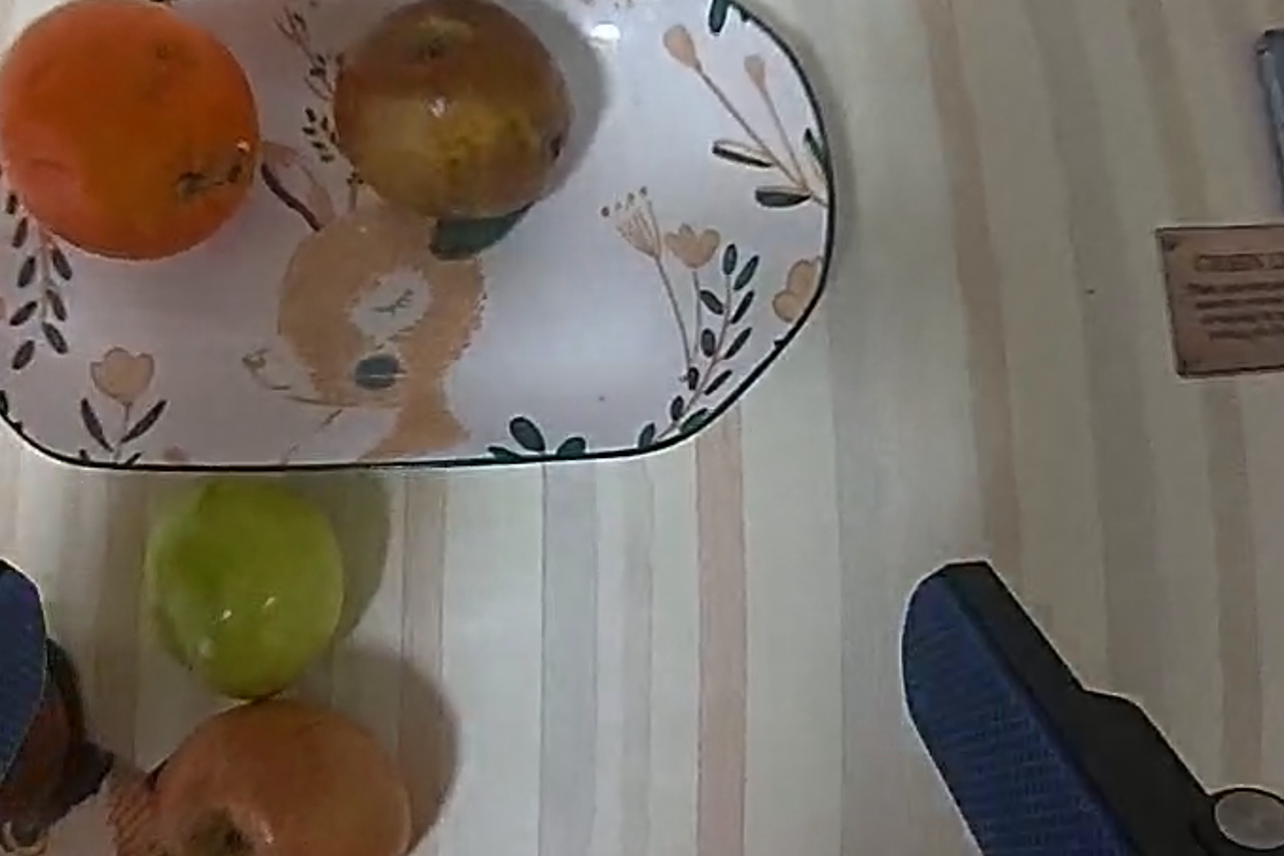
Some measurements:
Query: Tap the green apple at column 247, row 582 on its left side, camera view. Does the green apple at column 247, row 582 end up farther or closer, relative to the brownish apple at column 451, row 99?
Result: closer
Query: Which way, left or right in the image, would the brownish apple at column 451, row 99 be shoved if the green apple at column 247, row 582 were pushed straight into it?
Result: right
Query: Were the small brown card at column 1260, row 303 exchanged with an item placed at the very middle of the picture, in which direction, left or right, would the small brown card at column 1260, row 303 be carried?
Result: left
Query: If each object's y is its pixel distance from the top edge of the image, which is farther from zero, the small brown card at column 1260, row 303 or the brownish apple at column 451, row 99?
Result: the small brown card
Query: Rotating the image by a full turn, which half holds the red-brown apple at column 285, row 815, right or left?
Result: left
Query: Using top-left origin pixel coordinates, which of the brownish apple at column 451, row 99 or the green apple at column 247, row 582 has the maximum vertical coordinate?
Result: the green apple
